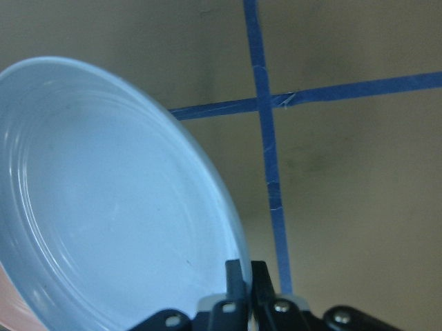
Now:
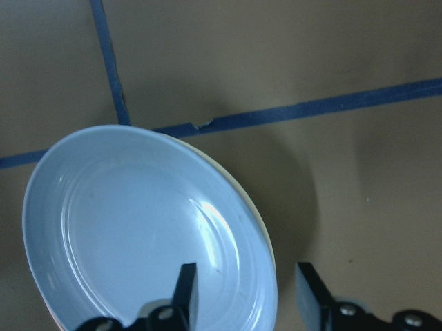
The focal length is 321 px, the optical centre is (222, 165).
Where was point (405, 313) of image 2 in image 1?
on the gripper
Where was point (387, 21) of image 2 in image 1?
[179, 56]
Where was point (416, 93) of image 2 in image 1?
[204, 112]
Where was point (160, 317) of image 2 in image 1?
on the gripper
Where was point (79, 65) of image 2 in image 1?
out of view
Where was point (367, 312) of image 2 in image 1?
on the gripper
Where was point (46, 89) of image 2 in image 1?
out of view
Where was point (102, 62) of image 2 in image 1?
out of view
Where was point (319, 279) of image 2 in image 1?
on the gripper
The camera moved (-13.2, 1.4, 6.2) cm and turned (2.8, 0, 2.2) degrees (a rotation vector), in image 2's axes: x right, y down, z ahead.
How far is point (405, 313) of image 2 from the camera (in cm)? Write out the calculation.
In image 1: it moves with the camera, so can't triangulate
Depth by eye ≈ 10.6 cm
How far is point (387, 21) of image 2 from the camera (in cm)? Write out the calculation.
In image 1: (179, 56)
Lens distortion: small
Corrected for the turn = (179, 56) rotated by (-2.8, 0, -2.2) degrees = (176, 75)
Disparity in x = 176 - 387 = -211 px
Pixels from centre = 176 - 222 = -46 px
Depth = (focal length * move right - pixels from centre * move ahead) / disparity = (321 * (-13.2) - (-46) * 6.2) / (-211) = (-4237.2 - (-285.2)) / (-211) = -3952 / (-211) = 18.7 cm
